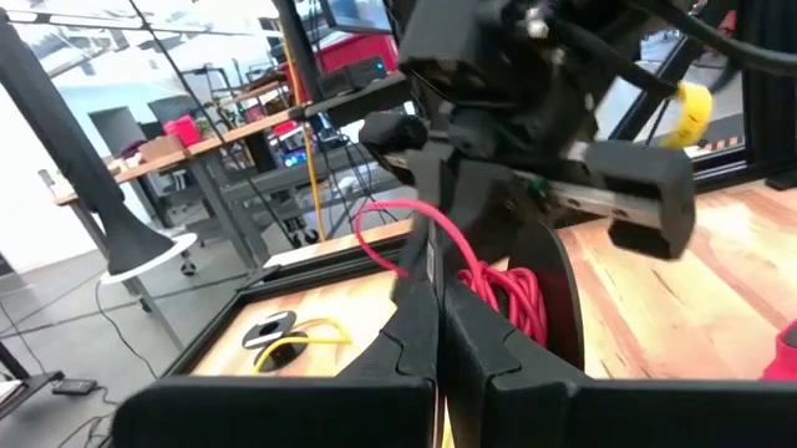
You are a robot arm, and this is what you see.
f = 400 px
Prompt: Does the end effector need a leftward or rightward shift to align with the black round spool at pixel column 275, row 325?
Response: Left

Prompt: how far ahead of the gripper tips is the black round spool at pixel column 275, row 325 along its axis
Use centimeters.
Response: 31.2 cm

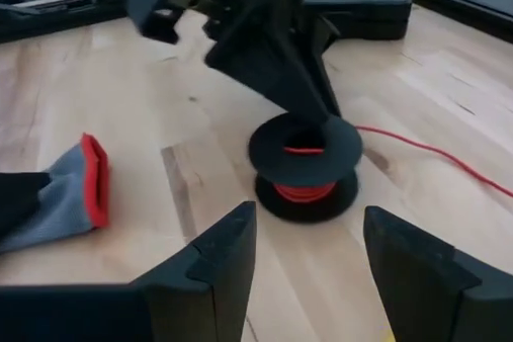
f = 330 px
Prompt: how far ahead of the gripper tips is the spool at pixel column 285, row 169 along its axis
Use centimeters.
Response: 7.0 cm

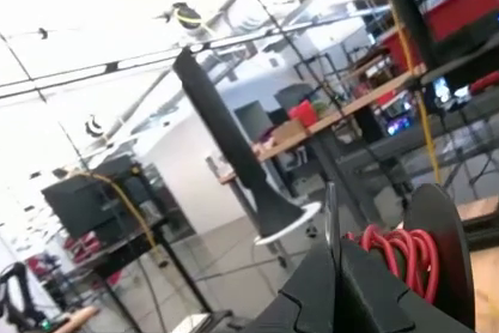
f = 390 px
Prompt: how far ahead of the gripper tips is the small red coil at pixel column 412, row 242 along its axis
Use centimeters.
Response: 1.1 cm

